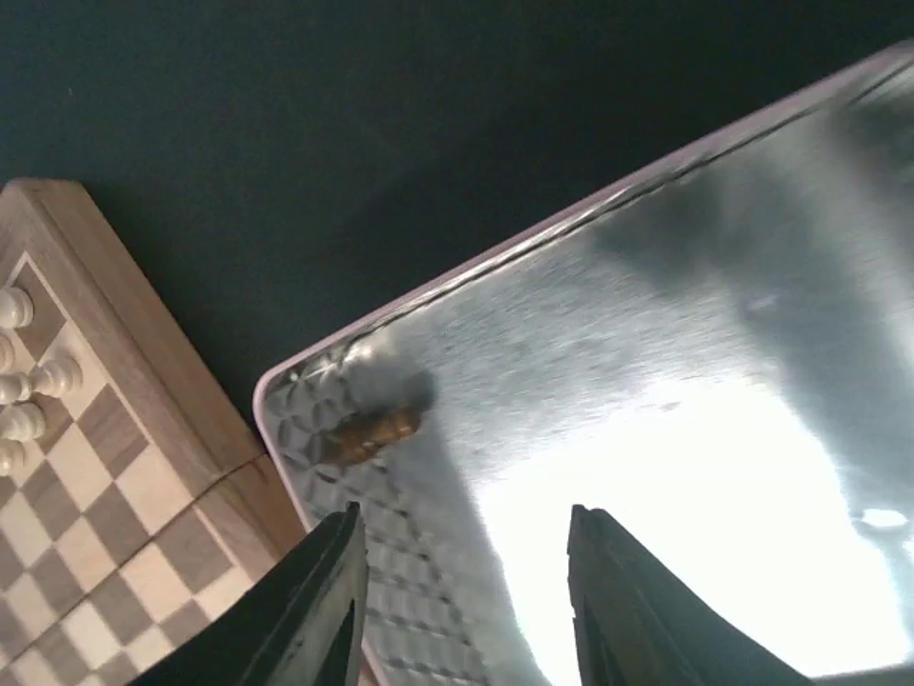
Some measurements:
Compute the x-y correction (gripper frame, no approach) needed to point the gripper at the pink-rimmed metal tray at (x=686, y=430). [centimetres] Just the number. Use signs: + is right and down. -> (6.4, 2.1)
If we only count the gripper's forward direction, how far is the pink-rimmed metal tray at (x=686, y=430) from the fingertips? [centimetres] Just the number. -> 6.4
